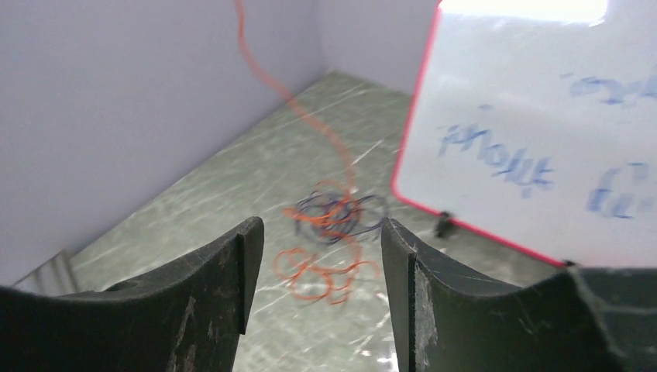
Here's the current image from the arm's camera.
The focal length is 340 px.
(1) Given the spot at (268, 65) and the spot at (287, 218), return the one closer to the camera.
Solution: The spot at (287, 218).
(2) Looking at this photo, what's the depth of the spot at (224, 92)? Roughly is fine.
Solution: Approximately 71 centimeters.
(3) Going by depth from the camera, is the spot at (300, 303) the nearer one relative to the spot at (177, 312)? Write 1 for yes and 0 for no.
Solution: 0
